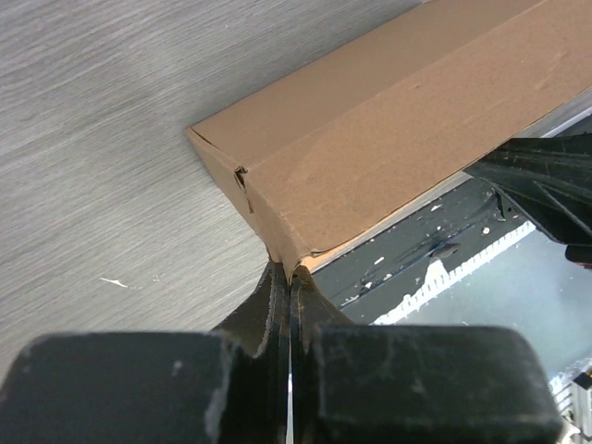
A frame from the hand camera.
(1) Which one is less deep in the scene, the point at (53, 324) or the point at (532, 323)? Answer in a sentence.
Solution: Between the point at (53, 324) and the point at (532, 323), the one more in the foreground is the point at (53, 324).
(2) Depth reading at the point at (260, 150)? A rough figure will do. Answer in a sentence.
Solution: From the lens, the point at (260, 150) is about 0.16 m away.
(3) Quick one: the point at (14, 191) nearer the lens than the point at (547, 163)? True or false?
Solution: False
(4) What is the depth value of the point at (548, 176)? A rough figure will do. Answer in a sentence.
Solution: By my estimate, the point at (548, 176) is 0.16 m from the camera.
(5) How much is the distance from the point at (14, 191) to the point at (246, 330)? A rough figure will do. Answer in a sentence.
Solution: The point at (14, 191) and the point at (246, 330) are 0.29 m apart.
